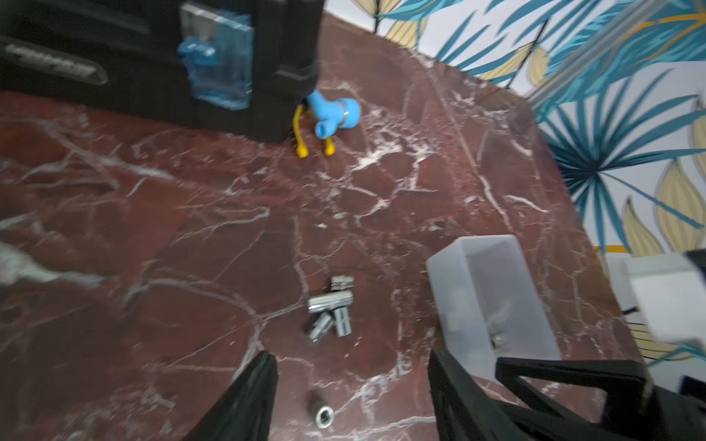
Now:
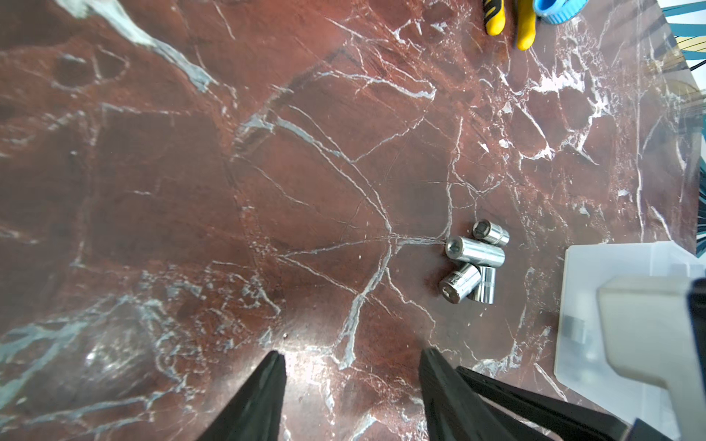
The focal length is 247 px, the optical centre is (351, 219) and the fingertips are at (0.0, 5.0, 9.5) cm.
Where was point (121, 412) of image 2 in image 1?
out of view
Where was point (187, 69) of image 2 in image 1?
[82, 280]
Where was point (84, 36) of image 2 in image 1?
[15, 293]
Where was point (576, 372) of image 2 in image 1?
[465, 356]
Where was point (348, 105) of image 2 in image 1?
[200, 249]
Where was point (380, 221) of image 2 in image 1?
[243, 312]
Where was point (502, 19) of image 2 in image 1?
[304, 147]
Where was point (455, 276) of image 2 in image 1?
[312, 326]
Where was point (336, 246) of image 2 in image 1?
[210, 343]
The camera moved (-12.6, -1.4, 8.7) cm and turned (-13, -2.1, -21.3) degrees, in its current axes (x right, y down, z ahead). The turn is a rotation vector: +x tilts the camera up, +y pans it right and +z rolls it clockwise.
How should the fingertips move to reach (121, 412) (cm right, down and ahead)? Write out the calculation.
Same point in image 1: out of view, so can't triangulate
Estimated depth ≈ 10.3 cm
Right of the camera ≈ -9.6 cm
Down from the camera ≈ 7.6 cm
From the fingertips = (right, down, depth) - fingertips = (-9.6, 7.6, 10.3) - (0.0, 5.0, 9.5) = (-9.6, 2.6, 0.8) cm
Would the fingertips close on that exact spot? no
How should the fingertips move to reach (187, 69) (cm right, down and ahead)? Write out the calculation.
Same point in image 1: (82, 280)
Lens distortion: small
With the camera's turn undone = (82, 280) rotated by (13, 2.1, 21.3) degrees = (104, 126)
Parallax in x = 104 - 187 = -83 px
Pixels from centre = 104 - 351 = -247 px
Depth = (focal length * move right - pixels from centre * move ahead) / parallax = (247 * (-12.6) - (-247) * 8.7) / (-83) = (-3112.2 - (-2148.9)) / (-83) = -963.3 / (-83) = 11.6 cm
Right of the camera ≈ -7.7 cm
Down from the camera ≈ -6.6 cm
From the fingertips = (right, down, depth) - fingertips = (-7.7, -6.6, 11.6) - (0.0, 5.0, 9.5) = (-7.7, -11.6, 2.1) cm
Would the fingertips close on that exact spot? no
